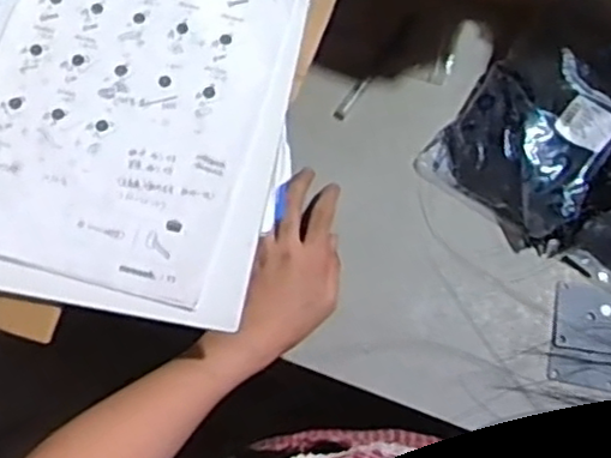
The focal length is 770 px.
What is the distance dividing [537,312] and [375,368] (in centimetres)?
16.0

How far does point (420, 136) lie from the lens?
75.9 centimetres

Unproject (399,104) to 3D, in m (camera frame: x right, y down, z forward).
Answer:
(0.093, -0.123, 0.758)

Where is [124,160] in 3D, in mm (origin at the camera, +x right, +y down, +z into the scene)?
(-138, -53, 593)

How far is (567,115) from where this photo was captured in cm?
68.7

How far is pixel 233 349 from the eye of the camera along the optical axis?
2.040ft

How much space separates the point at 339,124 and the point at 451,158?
0.12 metres

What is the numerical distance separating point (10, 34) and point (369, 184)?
13.25 inches

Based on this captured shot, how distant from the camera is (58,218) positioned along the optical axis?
1.906 feet

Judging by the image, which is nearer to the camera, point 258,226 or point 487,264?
point 258,226

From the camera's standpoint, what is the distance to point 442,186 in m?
0.74

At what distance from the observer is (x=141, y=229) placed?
57.6cm

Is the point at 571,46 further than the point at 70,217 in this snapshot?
Yes

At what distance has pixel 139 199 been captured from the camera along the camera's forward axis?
583mm

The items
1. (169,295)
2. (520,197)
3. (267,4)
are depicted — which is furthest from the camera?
(520,197)

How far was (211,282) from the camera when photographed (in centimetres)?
56.9

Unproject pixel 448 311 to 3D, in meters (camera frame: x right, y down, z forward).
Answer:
(0.132, 0.076, 0.704)

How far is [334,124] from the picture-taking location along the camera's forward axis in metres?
0.75

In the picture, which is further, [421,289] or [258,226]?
[421,289]

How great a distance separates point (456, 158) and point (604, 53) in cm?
16.2

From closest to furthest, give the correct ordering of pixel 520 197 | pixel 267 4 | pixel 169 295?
pixel 169 295, pixel 267 4, pixel 520 197

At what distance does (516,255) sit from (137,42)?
1.278 feet

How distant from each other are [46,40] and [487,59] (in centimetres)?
41.5
